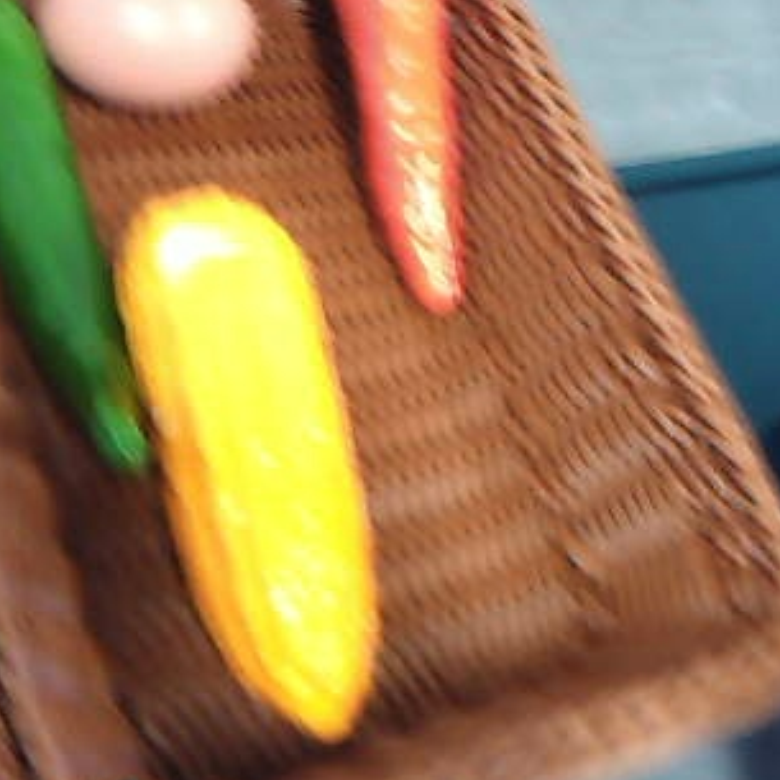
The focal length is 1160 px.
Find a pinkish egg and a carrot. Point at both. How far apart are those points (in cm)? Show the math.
Pinkish egg: at (152, 24), depth ≈ 33.6 cm
Carrot: at (407, 95), depth ≈ 34.5 cm
Gap in the image plane ≈ 7.5 cm
Depth gap = 34.5 − 33.6 = 0.9 cm
Total distance = √(gap in the image plane² + depth gap²) = √(7.5² + 0.9²) = 7.6 cm
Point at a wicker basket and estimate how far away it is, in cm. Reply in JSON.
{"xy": [699, 558], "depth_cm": 31.1}
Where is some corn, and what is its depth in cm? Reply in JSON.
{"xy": [254, 453], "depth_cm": 27.6}
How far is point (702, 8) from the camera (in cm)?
47.7
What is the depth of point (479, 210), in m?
0.365
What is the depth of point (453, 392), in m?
0.357
